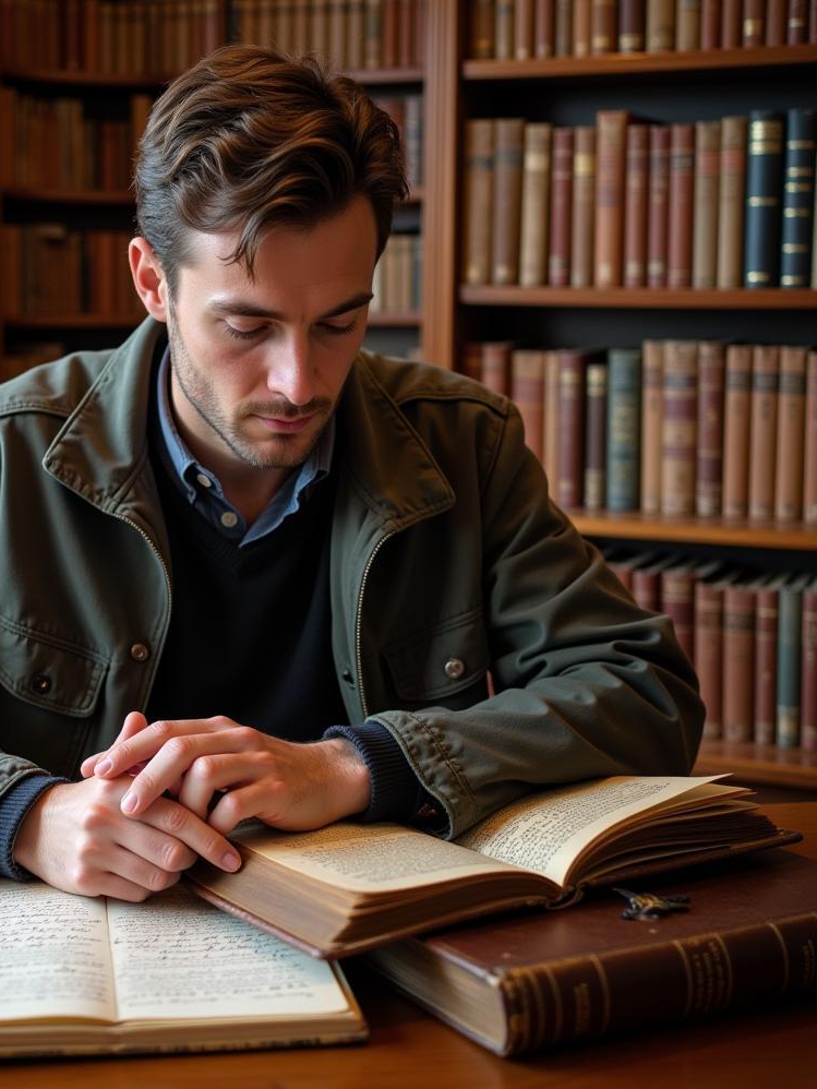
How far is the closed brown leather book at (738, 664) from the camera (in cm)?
267.0
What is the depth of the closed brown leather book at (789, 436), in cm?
261.3
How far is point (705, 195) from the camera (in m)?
2.623
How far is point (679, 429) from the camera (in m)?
2.693
